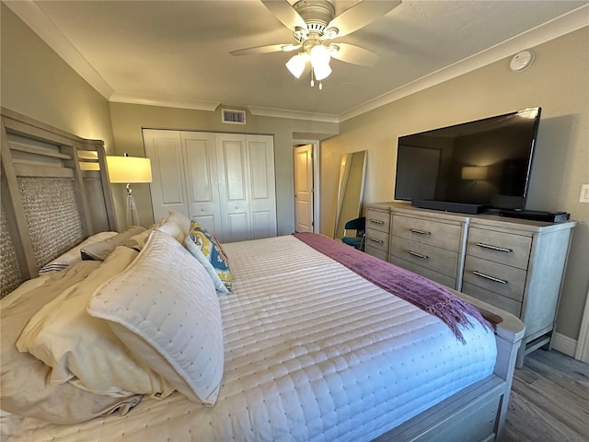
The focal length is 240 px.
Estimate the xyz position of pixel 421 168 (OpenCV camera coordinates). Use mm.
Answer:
(1326, -541, 2471)

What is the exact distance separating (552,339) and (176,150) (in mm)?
4239

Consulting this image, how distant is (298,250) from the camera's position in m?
2.09

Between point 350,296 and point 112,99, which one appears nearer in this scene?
point 350,296

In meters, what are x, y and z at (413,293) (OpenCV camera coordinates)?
(0.63, 0.38, 1.25)

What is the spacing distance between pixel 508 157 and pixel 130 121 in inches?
154

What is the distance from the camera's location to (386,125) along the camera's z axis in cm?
314

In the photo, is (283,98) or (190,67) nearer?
(190,67)

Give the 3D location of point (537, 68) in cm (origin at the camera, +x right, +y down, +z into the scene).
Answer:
(183, -114, 178)

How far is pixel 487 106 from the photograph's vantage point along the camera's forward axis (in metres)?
2.11

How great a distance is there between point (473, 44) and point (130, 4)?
244 cm

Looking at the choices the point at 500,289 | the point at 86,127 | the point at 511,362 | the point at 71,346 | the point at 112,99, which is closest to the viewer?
the point at 71,346

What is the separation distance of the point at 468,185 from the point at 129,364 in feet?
8.31

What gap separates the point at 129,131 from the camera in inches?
117

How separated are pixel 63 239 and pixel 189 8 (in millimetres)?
1552

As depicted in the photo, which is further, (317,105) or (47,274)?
(317,105)

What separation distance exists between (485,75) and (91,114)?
364 centimetres

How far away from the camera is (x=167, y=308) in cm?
69

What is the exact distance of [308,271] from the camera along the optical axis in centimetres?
162

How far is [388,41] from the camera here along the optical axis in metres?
1.82

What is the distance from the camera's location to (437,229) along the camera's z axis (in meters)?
2.06

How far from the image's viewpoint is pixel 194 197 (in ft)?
11.1

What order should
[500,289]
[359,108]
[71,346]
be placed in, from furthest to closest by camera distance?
[359,108], [500,289], [71,346]
